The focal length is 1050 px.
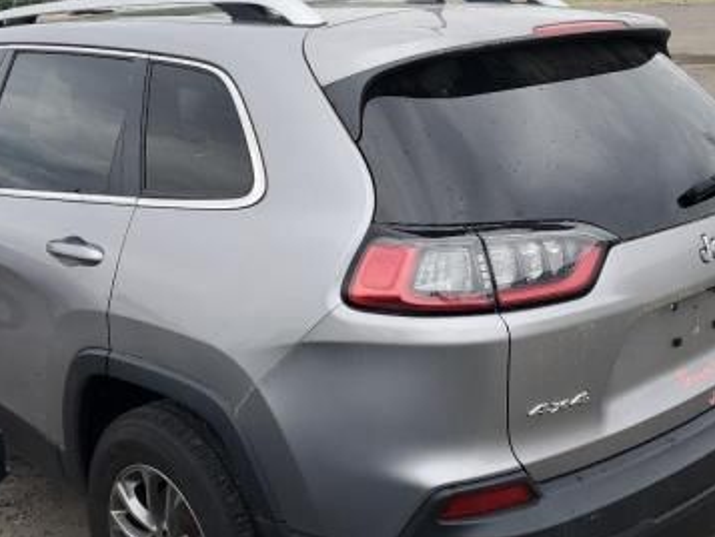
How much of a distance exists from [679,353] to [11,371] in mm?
1974

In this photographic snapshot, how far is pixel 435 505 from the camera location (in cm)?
216

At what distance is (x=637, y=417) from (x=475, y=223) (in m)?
0.60

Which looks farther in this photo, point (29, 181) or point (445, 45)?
point (29, 181)

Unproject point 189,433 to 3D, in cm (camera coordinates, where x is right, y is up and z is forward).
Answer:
(-41, -40, 256)

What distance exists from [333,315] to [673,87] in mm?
1340

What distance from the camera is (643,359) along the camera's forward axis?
8.01 ft

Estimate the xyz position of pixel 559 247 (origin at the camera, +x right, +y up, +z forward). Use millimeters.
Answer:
(435, 45, 2277)

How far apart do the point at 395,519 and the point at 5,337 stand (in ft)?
5.16

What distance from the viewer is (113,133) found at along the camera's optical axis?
9.71ft

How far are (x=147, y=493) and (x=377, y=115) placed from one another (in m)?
1.18

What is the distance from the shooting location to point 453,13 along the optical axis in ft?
9.46

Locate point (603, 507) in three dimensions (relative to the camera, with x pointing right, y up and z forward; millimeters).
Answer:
(530, -515, 2268)

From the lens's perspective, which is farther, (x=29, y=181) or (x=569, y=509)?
(x=29, y=181)

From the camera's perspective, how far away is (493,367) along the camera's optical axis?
7.09 ft

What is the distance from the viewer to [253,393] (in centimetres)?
234

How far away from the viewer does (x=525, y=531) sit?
2176 mm

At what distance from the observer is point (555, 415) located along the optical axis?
2267 mm

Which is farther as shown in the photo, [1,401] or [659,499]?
[1,401]

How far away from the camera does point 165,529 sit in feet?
8.97

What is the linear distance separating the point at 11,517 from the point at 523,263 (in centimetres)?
243
